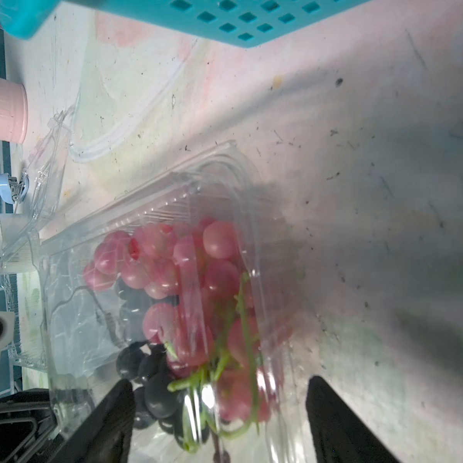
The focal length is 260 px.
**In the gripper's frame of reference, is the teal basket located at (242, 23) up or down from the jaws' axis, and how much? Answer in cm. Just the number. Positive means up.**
+11.5

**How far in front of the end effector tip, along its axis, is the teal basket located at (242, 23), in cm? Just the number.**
7.7

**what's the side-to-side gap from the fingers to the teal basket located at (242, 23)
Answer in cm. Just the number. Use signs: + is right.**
+1.2

